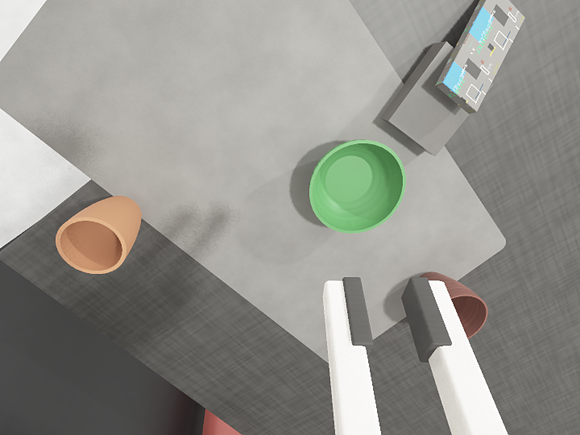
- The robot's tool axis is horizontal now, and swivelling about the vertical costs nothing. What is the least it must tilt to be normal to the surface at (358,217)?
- 28°
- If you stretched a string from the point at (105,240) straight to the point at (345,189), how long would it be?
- 245 millimeters
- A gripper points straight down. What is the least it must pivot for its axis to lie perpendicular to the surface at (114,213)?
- 87°
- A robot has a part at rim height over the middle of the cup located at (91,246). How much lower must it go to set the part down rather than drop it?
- 62 millimeters
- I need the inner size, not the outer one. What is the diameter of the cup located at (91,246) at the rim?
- 48 millimeters
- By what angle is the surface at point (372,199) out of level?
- 47°
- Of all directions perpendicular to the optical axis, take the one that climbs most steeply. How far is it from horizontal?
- 25°
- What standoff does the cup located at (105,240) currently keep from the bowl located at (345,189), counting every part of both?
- 163 millimeters
